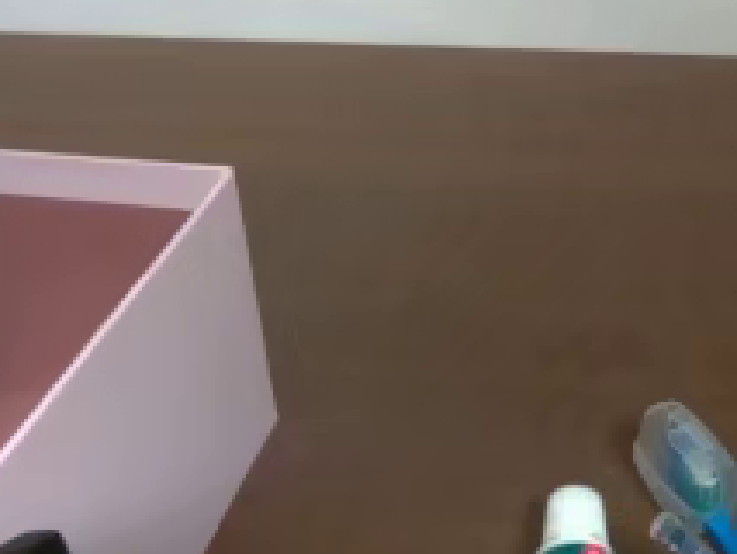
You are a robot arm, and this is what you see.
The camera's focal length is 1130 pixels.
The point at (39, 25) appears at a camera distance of 69 centimeters.
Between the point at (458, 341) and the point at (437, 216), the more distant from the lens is the point at (437, 216).
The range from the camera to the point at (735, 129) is 52 centimeters.
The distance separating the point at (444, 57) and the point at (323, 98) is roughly 8 centimeters.
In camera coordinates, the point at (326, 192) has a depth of 50 centimeters.
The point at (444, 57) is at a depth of 62 centimeters.
